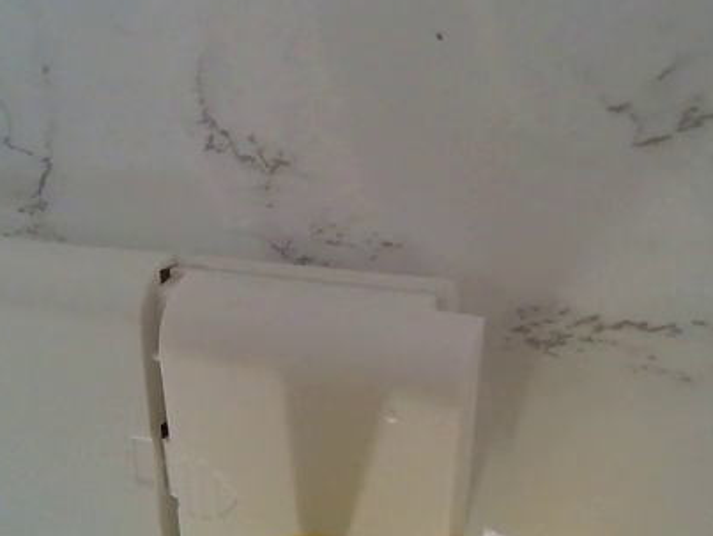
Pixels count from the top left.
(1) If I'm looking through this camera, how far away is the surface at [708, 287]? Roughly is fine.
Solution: 8 cm.
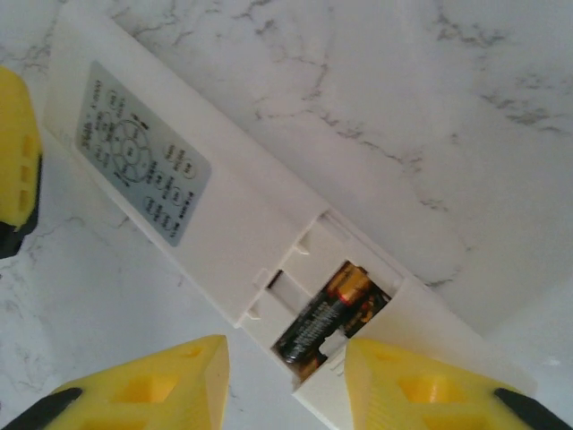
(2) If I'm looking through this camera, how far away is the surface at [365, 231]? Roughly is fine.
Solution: 10 cm.
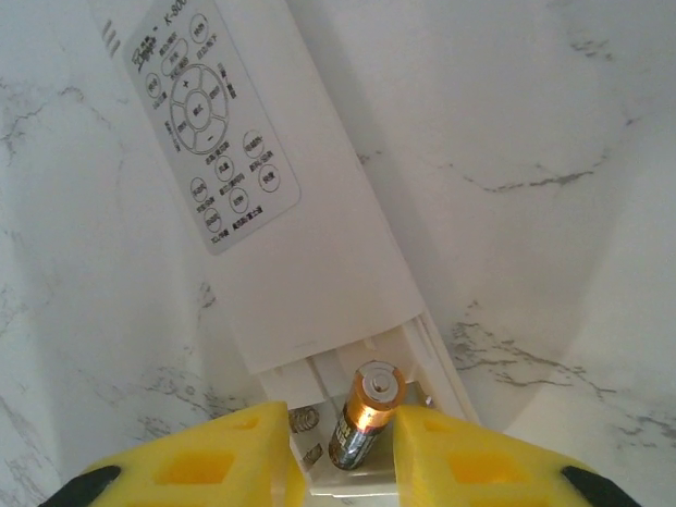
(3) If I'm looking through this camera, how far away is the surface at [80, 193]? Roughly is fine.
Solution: 18 cm.
